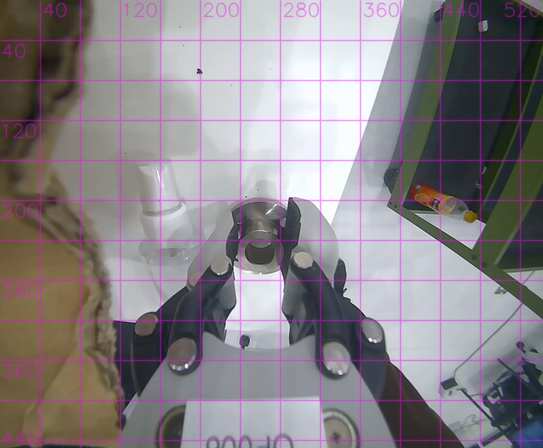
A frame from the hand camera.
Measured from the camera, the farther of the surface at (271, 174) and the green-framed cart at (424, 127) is the green-framed cart at (424, 127).
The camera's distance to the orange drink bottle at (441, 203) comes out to 59 cm.
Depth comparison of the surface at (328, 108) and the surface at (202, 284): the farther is the surface at (328, 108).
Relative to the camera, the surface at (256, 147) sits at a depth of 12 cm.
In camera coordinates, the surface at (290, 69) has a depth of 11 cm.
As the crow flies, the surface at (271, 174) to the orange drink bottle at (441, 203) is 72 cm.
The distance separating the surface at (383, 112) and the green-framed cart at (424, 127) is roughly 16 cm.
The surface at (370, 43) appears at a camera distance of 10 cm.
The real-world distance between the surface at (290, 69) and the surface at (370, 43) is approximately 4 cm.
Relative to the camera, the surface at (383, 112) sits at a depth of 68 cm.
